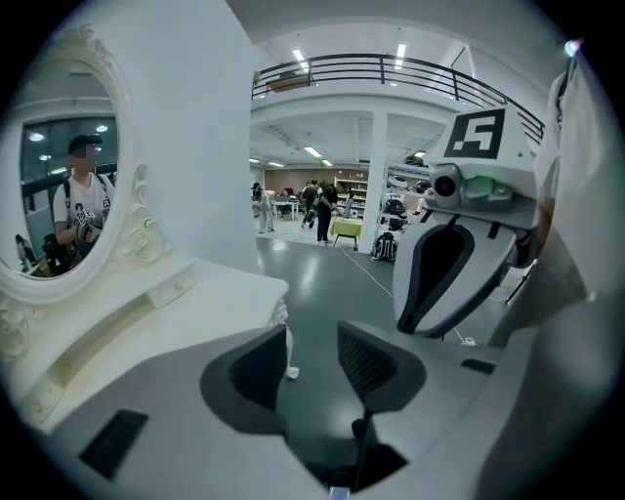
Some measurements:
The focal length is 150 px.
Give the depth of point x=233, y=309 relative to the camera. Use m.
~0.360 m
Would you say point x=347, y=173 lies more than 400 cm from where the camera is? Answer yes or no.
Yes
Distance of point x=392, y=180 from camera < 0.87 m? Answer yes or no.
No
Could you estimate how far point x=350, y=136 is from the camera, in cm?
~305.0 cm
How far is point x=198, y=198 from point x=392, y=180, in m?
~2.528 m
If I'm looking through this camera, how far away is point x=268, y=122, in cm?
~237.2 cm
